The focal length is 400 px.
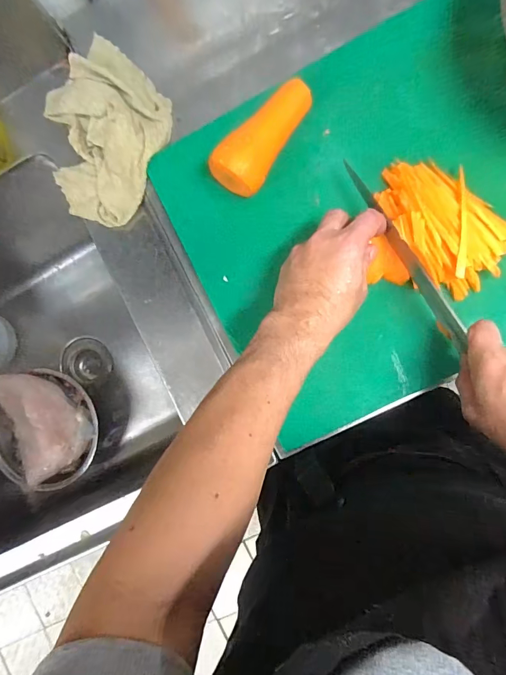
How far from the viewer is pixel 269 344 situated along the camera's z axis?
32.7cm

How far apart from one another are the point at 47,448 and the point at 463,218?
2.495ft

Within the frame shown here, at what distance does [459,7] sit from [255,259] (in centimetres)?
33.3

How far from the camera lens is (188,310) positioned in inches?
19.76

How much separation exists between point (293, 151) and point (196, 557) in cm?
40.4

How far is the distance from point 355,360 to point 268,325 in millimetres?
155

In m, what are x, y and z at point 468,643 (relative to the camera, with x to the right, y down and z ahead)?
(0.079, 0.113, 0.147)

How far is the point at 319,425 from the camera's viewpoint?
458mm

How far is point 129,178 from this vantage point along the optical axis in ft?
1.572

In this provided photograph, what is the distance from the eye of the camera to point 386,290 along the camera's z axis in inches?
17.17

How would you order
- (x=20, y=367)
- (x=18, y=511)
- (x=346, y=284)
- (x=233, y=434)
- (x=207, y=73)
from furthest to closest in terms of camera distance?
1. (x=20, y=367)
2. (x=18, y=511)
3. (x=207, y=73)
4. (x=346, y=284)
5. (x=233, y=434)

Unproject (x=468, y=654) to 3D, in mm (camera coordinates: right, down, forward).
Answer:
(76, 112, 141)

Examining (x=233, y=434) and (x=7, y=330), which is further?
(x=7, y=330)

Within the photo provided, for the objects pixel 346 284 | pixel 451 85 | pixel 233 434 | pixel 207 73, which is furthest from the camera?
pixel 207 73

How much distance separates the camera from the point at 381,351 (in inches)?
17.45

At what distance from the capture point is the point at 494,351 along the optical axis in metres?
0.342

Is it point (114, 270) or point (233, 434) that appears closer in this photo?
point (233, 434)

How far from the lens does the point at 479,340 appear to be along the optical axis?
35.4cm

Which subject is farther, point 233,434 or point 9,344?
point 9,344

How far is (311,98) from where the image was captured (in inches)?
16.77

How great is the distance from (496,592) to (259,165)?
0.388 meters

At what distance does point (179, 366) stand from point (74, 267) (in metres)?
0.485

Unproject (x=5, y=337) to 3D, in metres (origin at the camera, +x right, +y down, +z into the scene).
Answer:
(-0.522, 0.001, 0.845)
